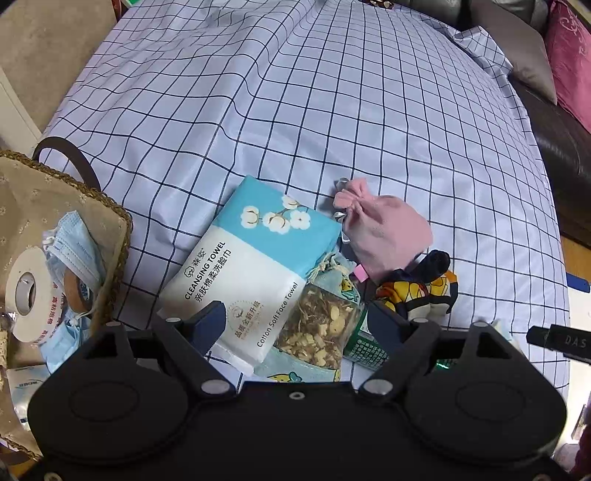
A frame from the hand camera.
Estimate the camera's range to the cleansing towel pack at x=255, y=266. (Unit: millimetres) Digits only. 219
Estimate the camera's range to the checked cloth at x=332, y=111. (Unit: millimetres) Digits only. 333
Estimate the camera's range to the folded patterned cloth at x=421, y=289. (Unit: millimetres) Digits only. 233
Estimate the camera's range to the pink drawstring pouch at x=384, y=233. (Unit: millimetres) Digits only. 247
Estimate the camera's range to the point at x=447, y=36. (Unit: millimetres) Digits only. 575
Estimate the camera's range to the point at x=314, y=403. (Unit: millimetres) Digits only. 56
